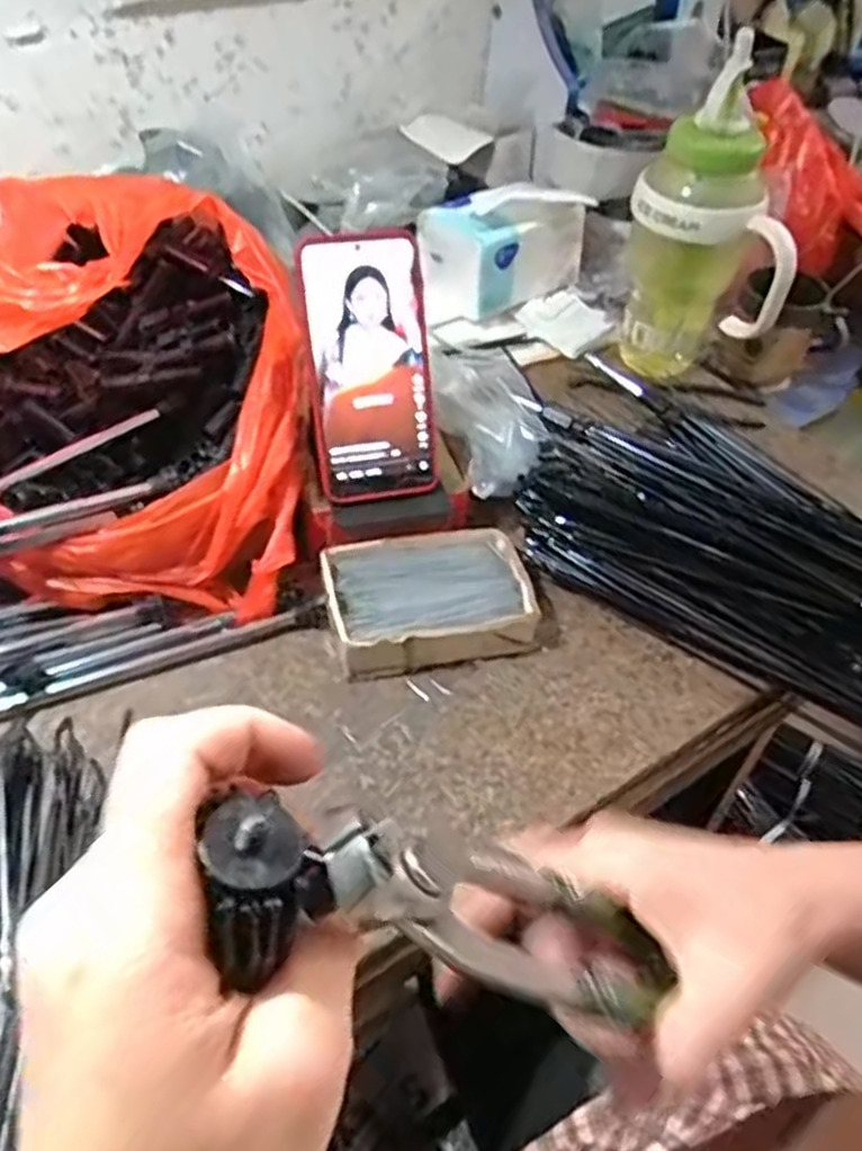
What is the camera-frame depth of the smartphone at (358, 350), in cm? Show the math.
Opposite edges: (355, 234), (384, 499)
Physical span across the view ≈ 17.1 cm
Span in pixels = √((384 − 355)² + (499 − 234)²) = 267 px
Focal length ≈ 840 px
Distance from the camera = focal length × physical span ÷ span in pixels = 840 × 17.1 ÷ 267 = 53.8 cm
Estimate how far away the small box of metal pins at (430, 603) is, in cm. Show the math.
Opposite edges: (327, 616), (532, 583)
Physical span across the view ≈ 13.7 cm
Span in pixels = √((532 − 327)² + (616 − 583)²) = 208 px
Distance from the camera = focal length × physical span ÷ span in pixels = 840 × 13.7 ÷ 208 = 55.3 cm
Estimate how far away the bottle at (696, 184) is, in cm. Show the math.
Opposite edges: (749, 28), (724, 336)
Physical span across the view ≈ 26.1 cm
Span in pixels = √((749 − 724)² + (336 − 28)²) = 309 px
Distance from the camera = focal length × physical span ÷ span in pixels = 840 × 26.1 ÷ 309 = 71.0 cm
